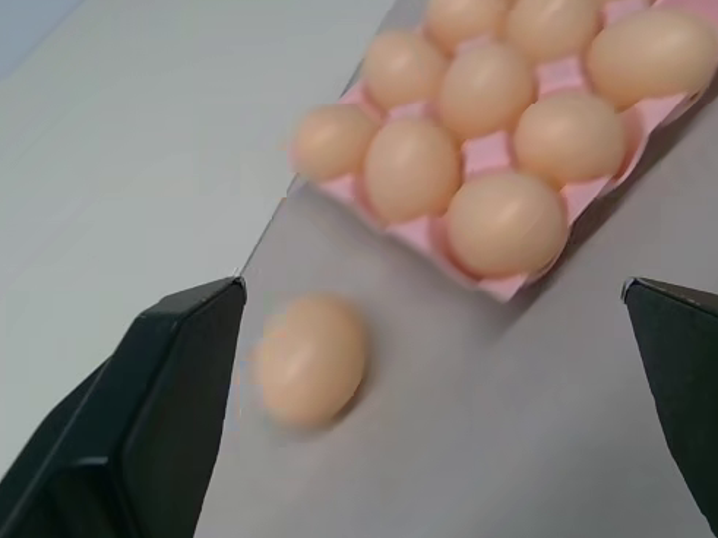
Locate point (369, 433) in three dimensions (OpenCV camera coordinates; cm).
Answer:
(0.4, 5.7, 20.1)

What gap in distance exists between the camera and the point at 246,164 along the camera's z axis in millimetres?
318

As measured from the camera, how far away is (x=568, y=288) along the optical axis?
0.208 meters

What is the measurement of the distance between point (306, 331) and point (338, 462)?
47mm

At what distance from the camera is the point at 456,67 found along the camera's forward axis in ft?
0.747

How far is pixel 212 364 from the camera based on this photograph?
8.6cm

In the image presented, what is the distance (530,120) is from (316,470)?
0.144m

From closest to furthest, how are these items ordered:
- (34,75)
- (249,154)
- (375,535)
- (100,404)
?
(100,404)
(375,535)
(249,154)
(34,75)

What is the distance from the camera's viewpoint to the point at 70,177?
374mm

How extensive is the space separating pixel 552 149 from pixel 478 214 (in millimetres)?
37

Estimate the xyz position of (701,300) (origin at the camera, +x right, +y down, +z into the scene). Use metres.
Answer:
(0.050, 0.005, 0.082)

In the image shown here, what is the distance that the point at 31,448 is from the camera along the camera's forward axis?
0.063 m

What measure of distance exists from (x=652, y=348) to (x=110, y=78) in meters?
0.453

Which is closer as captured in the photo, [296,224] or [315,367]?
[315,367]

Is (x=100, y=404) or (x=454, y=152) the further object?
(x=454, y=152)

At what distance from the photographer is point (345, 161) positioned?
0.239 metres

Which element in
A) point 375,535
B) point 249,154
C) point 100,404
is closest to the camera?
point 100,404

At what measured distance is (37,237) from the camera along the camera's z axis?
0.346 metres

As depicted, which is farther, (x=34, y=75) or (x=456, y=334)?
(x=34, y=75)

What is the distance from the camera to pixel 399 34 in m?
0.258

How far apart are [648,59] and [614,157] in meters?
0.039

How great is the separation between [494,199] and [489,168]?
28mm

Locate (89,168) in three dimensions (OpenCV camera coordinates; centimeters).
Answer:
(-17.2, -6.4, 37.3)
